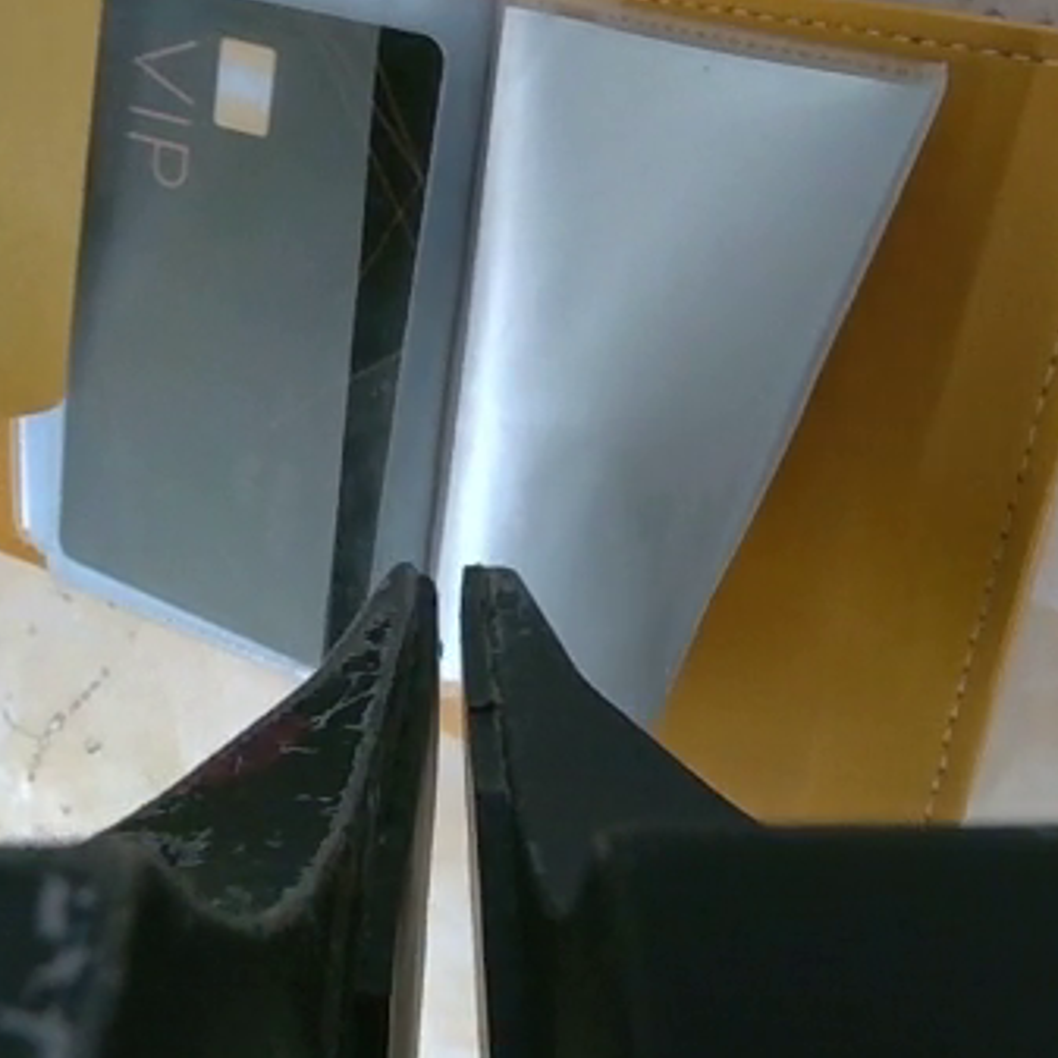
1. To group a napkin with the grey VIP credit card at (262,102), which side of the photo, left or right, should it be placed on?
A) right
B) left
B
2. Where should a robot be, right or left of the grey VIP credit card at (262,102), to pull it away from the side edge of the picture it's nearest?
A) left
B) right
B
